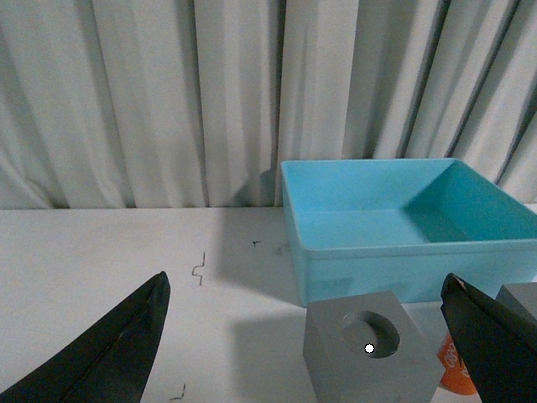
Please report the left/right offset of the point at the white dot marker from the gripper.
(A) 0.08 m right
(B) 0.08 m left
(A) 0.08 m right
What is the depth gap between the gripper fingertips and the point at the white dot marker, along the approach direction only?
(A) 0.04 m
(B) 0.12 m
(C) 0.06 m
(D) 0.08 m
(B) 0.12 m
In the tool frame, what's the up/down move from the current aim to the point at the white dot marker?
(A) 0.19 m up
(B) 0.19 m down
(B) 0.19 m down
